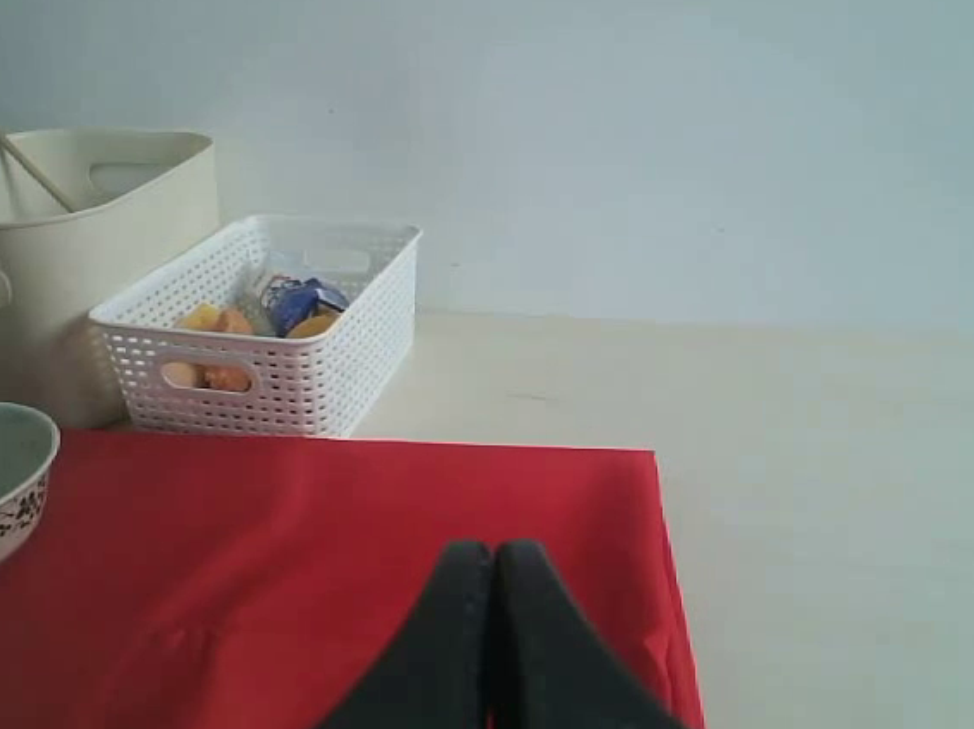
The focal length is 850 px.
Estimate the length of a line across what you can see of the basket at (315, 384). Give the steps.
Physical size ≈ 21.7 cm
Opposite edges: (95, 322), (411, 328)
Size in pixels = √((411 - 95)² + (328 - 322)²) = 316 px
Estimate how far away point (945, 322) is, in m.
0.649
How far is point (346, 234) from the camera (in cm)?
65.3
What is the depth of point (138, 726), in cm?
33.6
